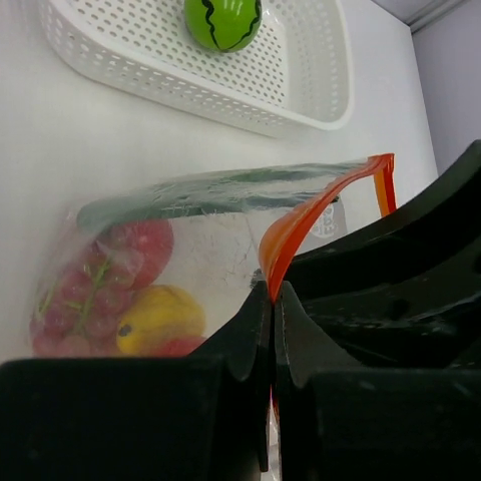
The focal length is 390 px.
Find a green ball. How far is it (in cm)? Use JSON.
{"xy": [223, 25], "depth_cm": 40.6}
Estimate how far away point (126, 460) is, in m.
0.030
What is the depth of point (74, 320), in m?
0.285
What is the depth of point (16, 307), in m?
0.290
